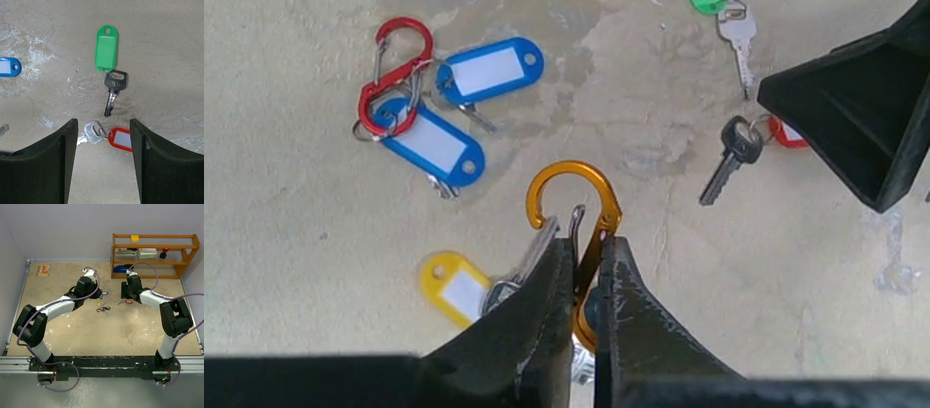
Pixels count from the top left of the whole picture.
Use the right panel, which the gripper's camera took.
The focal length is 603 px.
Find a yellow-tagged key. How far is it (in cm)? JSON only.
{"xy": [455, 286], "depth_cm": 24.4}
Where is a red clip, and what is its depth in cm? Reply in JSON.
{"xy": [391, 69], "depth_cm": 24.7}
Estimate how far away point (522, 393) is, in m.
0.054
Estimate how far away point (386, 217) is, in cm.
23.9
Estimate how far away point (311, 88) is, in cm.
23.4
